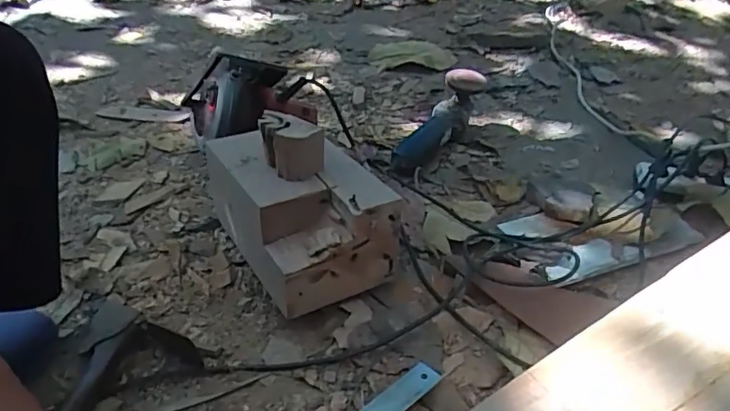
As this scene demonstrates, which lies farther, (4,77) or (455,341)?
(455,341)

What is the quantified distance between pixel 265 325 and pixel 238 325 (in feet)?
0.118

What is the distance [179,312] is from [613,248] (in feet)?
2.164

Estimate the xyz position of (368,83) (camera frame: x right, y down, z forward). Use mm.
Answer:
(9, -298, 1289)

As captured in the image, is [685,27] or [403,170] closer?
[403,170]

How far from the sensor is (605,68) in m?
1.387

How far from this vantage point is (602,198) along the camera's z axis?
96.3 centimetres

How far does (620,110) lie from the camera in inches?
50.94

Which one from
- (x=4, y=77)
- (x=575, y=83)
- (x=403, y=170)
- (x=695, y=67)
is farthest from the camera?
(x=695, y=67)

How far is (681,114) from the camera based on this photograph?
50.12 inches

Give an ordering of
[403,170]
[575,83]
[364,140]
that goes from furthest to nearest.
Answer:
[575,83] > [364,140] > [403,170]

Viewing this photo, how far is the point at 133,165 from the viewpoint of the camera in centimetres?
96.4

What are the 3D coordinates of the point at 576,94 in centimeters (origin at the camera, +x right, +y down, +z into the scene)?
(50.9, -26.7, 127.1)

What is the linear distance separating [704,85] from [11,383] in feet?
5.129

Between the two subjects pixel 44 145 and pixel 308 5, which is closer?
pixel 44 145

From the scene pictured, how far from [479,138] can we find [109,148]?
0.727 metres

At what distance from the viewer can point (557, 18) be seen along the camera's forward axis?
1617mm

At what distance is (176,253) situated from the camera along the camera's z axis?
2.552ft

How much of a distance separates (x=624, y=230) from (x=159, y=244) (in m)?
0.731

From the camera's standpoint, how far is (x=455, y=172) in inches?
39.35

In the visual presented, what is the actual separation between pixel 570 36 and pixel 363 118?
0.787 m

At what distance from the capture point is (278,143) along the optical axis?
0.705 meters

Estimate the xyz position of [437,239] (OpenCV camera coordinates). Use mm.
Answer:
(116, 54, 847)
